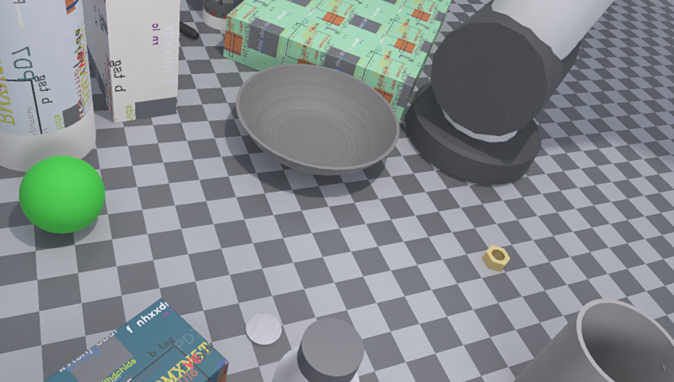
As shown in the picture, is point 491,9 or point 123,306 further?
point 491,9

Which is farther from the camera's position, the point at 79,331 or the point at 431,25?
the point at 431,25

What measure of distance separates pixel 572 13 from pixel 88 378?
1.447 ft

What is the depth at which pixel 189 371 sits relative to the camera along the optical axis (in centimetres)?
33.3

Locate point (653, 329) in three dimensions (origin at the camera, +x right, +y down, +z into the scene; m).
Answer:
(0.203, 0.088, 0.359)

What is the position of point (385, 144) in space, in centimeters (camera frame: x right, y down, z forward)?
(4.7, -4.4, 53.4)

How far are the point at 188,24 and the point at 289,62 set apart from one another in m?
0.147

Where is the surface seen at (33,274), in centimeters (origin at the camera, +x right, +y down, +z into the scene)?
(-21.2, 5.8, 39.1)

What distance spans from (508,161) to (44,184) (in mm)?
405

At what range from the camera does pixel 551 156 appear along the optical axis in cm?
63.1

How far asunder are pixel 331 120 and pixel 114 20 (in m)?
0.227

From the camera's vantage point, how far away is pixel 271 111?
0.561 meters

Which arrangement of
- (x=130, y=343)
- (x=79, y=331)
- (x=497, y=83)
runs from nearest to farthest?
(x=130, y=343), (x=79, y=331), (x=497, y=83)

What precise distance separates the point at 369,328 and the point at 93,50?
36.3 cm

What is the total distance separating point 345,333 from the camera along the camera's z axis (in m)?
0.267

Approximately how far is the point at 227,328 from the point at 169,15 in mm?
260

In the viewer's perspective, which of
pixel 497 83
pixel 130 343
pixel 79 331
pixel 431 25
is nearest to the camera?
pixel 130 343

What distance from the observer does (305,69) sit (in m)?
0.580

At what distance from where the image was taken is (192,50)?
622 millimetres

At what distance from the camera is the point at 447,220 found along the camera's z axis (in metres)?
0.520

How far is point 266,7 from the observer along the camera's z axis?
0.619 meters

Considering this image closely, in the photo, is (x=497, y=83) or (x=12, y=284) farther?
(x=497, y=83)

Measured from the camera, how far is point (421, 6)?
707 millimetres
